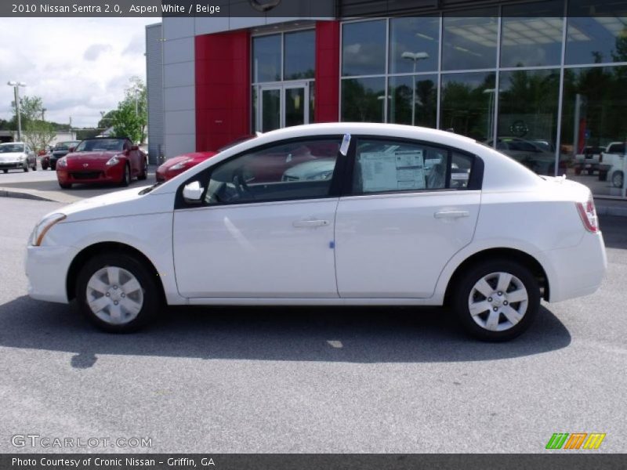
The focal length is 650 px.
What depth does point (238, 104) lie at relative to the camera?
68.1 ft

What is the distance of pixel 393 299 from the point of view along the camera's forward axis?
500 cm

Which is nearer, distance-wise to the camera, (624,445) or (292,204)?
(624,445)

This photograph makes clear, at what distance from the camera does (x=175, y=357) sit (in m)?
4.70

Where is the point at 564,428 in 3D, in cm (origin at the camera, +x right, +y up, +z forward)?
(137, -105, 355)

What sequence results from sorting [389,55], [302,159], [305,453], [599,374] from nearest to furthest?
1. [305,453]
2. [599,374]
3. [302,159]
4. [389,55]

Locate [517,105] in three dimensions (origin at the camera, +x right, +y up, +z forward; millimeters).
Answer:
(4783, 3038, 15258)

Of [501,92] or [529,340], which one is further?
[501,92]

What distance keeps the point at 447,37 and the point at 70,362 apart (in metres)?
13.8

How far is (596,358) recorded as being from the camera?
15.3ft

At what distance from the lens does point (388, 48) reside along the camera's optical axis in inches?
675

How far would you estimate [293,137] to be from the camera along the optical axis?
511 centimetres

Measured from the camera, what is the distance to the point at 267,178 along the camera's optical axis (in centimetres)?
520

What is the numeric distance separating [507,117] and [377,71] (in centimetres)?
388

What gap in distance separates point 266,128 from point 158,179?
7314 millimetres

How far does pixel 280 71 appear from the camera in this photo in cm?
1980

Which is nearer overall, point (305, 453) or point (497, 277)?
point (305, 453)

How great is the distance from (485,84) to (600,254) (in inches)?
453

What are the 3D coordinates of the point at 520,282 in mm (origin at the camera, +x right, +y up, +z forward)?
(1555, -356, 4887)

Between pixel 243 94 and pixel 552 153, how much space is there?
390 inches

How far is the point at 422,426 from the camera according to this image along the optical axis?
11.7 feet

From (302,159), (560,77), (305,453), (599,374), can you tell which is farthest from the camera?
(560,77)

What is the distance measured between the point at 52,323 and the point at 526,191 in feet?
13.2
